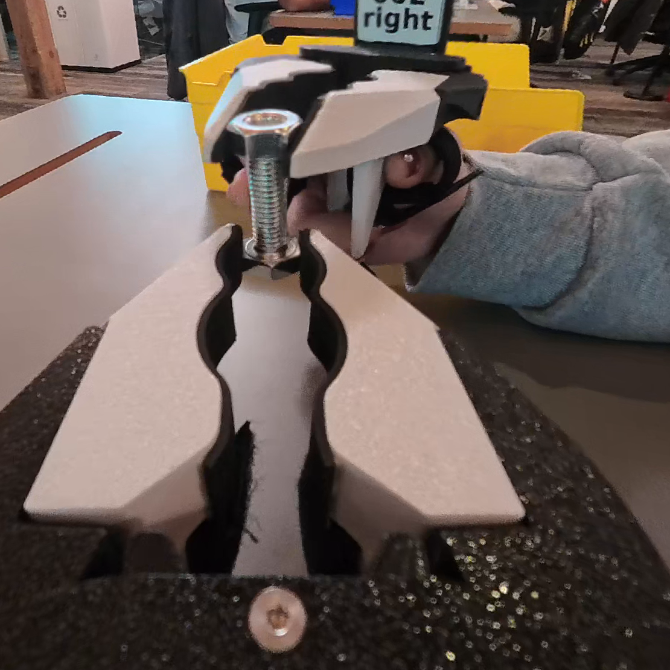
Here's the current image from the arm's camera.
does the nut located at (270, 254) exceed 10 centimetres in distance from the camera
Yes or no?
Yes

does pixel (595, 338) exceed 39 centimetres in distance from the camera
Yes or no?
No

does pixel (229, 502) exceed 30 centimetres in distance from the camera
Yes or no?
No

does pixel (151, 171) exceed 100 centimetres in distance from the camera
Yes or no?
No

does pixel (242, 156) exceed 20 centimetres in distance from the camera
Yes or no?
No

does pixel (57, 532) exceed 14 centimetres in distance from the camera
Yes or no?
No

